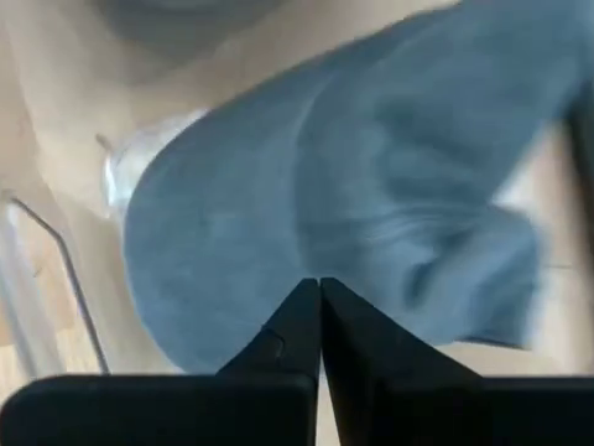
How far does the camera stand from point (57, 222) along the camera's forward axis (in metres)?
0.174

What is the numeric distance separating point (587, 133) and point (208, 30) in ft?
0.771

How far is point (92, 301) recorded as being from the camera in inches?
6.98

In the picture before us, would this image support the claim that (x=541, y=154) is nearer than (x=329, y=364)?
No

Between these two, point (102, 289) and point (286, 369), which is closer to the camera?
point (286, 369)

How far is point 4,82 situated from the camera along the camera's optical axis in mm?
170

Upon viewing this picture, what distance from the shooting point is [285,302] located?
3.37 inches

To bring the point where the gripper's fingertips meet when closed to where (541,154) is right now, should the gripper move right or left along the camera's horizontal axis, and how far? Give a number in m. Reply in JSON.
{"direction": "right", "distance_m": 0.144}

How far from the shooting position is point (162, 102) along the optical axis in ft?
0.618

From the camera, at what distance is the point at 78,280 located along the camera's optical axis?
0.577ft

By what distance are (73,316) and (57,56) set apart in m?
0.120

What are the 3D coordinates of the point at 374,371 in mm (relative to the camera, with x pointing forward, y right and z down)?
(60, 12, 22)

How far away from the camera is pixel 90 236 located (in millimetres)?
178

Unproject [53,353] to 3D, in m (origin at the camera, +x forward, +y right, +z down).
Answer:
(0.172, -0.110, 0.059)

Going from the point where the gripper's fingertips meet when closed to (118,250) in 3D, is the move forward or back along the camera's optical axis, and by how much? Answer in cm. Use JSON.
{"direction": "forward", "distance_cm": 7.2}

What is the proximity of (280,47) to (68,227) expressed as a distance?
0.137 metres

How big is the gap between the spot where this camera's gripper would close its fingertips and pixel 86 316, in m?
0.124

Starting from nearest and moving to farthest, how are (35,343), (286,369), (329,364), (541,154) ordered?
(286,369), (329,364), (35,343), (541,154)

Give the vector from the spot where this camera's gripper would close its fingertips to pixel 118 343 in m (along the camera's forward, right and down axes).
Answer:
(0.070, -0.088, 0.037)

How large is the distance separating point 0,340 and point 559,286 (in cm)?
30.2

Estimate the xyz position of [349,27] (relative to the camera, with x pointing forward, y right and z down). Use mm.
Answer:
(215, 28, -105)

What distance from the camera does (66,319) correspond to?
0.571 feet

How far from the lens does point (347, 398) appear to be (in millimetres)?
75

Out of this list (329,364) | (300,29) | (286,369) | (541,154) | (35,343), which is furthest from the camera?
(541,154)

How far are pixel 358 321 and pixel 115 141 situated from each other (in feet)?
0.508

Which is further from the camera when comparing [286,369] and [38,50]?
[38,50]

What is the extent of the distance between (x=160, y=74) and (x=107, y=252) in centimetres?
8.9
